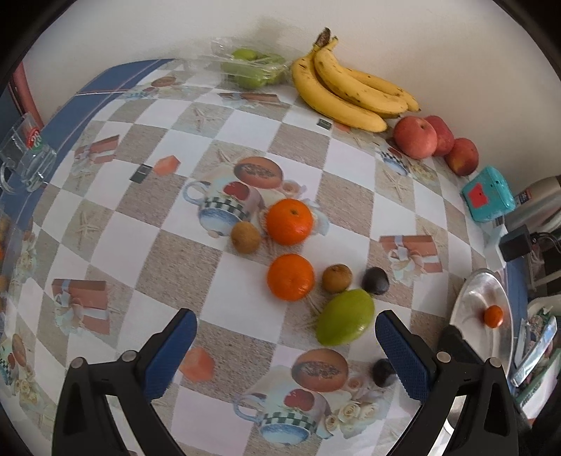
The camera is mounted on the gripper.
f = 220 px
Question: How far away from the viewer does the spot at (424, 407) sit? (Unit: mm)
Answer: 40 mm from the camera.

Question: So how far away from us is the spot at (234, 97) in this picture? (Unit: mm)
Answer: The depth is 254 mm.

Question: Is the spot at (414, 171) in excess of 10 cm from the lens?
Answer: Yes.

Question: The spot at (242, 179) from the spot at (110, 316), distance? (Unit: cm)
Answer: roughly 18.7 cm

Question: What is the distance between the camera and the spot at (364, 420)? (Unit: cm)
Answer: Roughly 14.6 cm.

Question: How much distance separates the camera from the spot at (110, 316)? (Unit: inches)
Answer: Estimated at 5.5 in.

